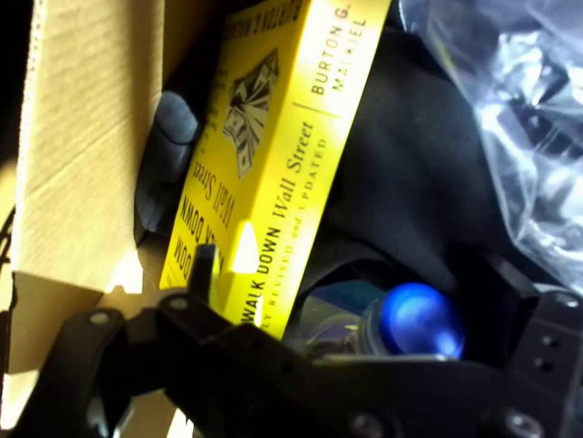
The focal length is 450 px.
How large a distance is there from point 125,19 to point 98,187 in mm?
92

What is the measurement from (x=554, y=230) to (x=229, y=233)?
12.1cm

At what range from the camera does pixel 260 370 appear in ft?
0.275

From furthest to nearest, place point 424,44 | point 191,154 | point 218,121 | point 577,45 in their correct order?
point 191,154 → point 218,121 → point 424,44 → point 577,45

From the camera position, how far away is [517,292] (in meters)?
0.132

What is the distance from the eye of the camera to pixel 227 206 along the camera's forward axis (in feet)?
0.683

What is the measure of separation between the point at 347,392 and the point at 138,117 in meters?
0.194

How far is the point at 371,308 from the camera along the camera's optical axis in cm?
17.3

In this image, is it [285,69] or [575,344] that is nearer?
[575,344]

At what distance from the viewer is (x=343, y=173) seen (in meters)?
0.181

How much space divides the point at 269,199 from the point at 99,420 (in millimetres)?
110

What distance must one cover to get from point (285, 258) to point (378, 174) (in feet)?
0.162

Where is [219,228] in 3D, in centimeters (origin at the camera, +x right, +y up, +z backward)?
(-3.5, -0.5, -21.1)

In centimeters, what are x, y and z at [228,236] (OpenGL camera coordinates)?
(-2.8, -0.8, -19.5)

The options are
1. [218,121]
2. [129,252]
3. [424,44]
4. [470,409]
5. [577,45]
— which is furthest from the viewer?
[129,252]

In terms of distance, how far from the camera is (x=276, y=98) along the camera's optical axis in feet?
0.583

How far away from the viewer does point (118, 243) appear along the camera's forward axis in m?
0.322

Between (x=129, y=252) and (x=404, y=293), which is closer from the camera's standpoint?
(x=404, y=293)

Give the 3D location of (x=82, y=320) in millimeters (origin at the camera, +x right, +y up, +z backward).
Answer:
(-49, -24, -102)

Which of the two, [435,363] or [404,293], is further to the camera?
[404,293]

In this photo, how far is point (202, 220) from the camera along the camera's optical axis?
0.795 feet

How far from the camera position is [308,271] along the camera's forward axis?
192 mm

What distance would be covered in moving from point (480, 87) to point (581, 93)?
0.030 meters
